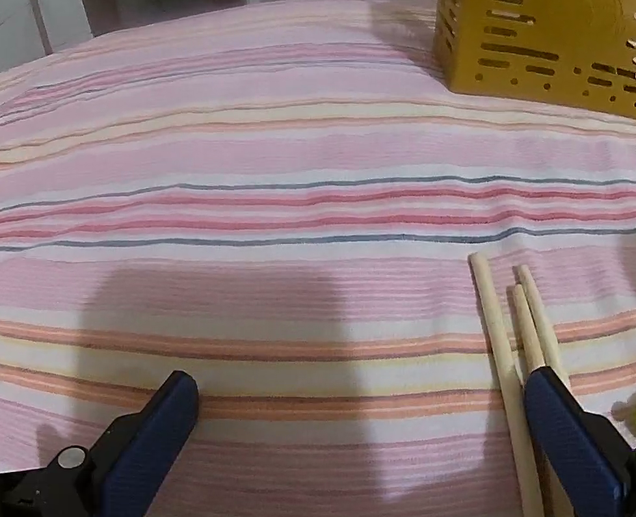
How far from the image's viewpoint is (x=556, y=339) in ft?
0.377

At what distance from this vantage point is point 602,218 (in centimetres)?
14.4

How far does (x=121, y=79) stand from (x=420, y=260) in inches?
10.02

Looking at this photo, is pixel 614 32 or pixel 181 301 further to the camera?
pixel 614 32

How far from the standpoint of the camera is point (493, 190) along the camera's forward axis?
0.158m

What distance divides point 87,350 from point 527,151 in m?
0.209

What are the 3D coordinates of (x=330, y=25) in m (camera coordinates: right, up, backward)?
(0.005, 0.181, -0.276)

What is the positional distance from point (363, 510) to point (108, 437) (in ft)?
0.221

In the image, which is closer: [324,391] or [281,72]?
[324,391]

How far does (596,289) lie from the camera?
12.4 centimetres

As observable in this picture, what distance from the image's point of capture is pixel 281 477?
100mm

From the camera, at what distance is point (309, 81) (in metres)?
0.221

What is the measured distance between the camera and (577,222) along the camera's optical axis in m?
0.144

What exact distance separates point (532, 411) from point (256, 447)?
80 mm

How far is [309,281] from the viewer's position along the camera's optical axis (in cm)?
13.8

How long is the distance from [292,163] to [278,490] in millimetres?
132

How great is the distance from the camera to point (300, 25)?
0.919 ft

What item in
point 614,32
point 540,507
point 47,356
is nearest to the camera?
point 540,507

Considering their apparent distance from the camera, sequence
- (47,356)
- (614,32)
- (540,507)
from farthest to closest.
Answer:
(614,32) → (47,356) → (540,507)

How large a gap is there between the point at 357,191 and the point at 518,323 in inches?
3.21

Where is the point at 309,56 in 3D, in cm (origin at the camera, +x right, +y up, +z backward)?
(-0.8, 13.3, -24.2)

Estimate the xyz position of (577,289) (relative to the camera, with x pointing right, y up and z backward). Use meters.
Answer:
(0.094, -0.011, -0.125)

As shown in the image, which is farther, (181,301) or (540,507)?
(181,301)
